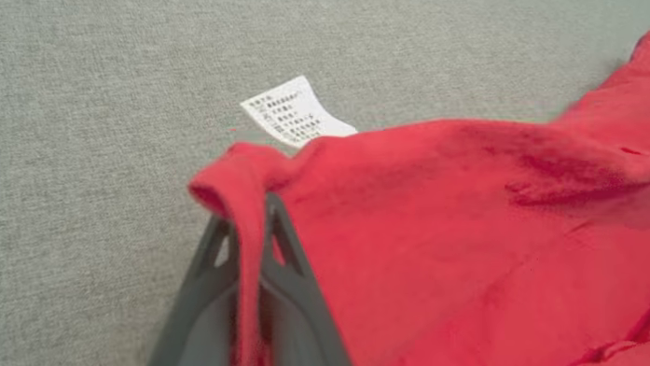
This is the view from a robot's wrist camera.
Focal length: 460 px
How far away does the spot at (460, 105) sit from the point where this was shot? I'd say 27.8cm.
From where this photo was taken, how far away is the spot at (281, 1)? It's about 28.0cm away.
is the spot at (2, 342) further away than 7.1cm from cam Yes.
